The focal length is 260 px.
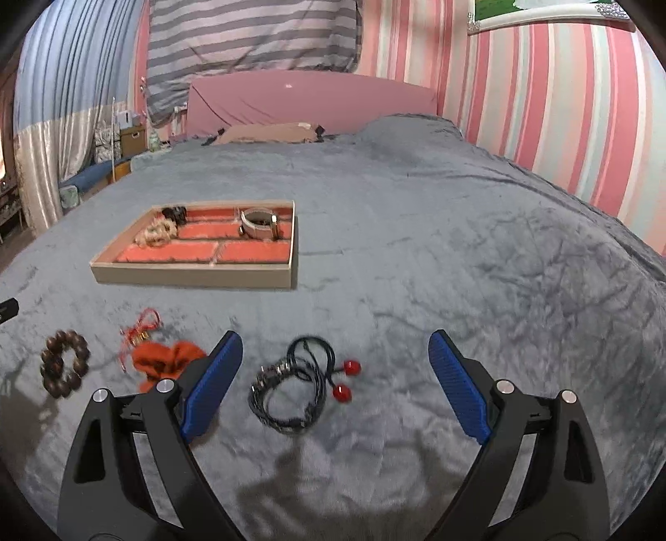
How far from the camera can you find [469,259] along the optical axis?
0.39 m

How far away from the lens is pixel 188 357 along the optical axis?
0.18 metres

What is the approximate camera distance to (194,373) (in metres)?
0.08

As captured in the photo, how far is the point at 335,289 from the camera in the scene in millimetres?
333

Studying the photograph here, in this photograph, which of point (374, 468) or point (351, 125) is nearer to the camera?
point (374, 468)

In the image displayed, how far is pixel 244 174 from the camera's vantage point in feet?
2.54

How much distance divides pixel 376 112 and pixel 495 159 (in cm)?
102.6

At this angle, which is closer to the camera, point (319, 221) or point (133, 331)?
point (133, 331)

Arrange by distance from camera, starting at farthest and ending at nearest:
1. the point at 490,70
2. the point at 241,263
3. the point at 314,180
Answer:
the point at 490,70 > the point at 314,180 > the point at 241,263

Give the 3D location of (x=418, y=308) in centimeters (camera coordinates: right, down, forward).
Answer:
(10.6, 5.4, 30.7)

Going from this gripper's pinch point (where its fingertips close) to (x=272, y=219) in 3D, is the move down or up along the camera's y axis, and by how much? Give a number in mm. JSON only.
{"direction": "up", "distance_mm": 112}

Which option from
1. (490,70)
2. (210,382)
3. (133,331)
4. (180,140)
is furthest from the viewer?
(180,140)

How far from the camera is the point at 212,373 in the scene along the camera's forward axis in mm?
78

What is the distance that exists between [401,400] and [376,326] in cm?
9.1

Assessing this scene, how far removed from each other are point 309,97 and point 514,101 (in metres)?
1.39

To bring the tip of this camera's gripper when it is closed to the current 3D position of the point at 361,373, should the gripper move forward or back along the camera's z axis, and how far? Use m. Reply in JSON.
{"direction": "forward", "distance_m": 0.102}

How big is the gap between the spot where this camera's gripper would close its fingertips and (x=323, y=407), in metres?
0.11

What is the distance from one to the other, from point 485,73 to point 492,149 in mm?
537

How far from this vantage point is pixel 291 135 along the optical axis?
5.081ft

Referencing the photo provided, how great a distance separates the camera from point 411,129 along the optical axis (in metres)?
1.39

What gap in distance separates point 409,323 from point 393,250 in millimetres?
166

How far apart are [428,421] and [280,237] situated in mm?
354

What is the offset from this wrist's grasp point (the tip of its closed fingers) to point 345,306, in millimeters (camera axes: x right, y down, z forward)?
(13, 13, 176)

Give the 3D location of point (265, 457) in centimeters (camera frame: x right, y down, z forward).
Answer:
(-5.2, 15.0, 15.4)

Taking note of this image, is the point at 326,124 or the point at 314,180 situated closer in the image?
the point at 314,180

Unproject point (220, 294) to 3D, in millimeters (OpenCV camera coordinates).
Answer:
(-141, 36, 301)

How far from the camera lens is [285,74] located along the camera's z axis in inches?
59.60
